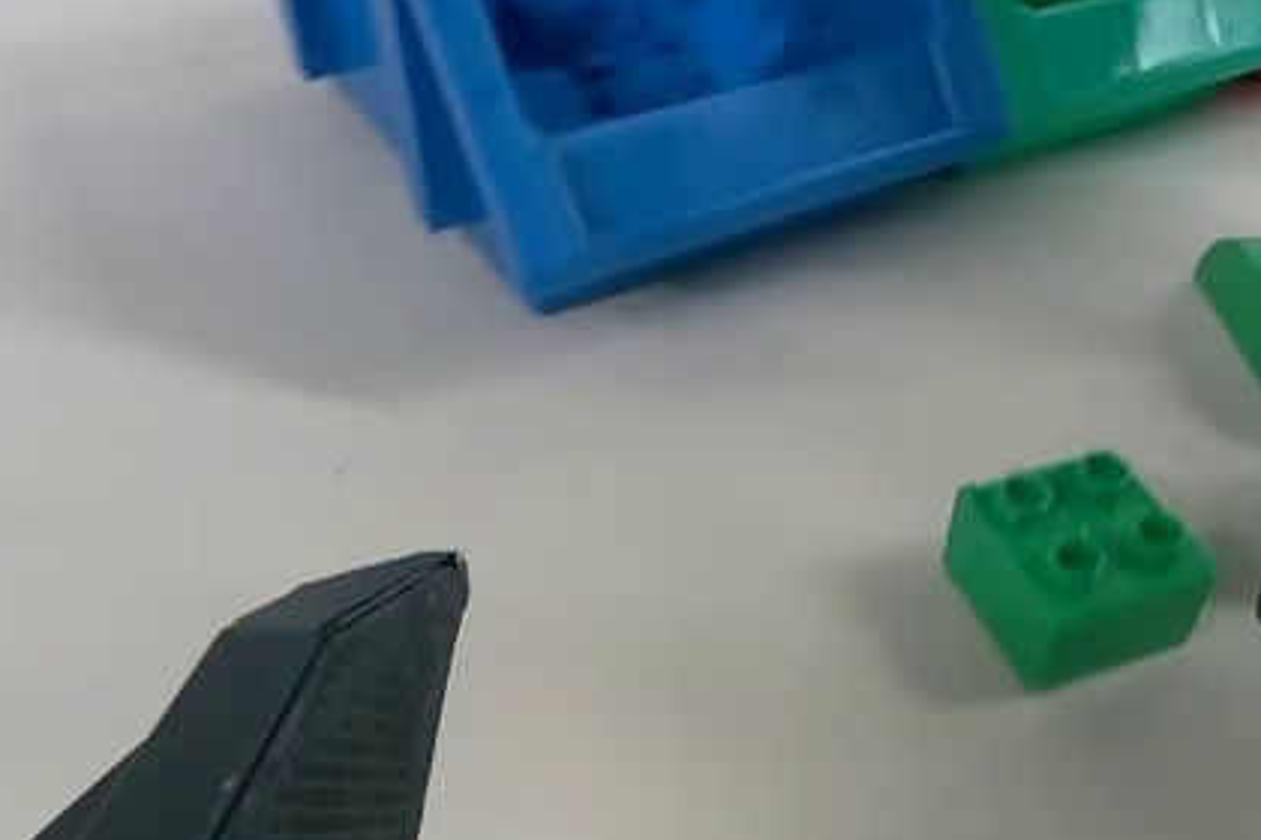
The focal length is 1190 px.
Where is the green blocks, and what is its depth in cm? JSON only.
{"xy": [1079, 571], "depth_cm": 18.8}
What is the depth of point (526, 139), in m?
0.229
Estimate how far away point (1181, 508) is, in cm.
23.1
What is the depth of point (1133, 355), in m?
0.264
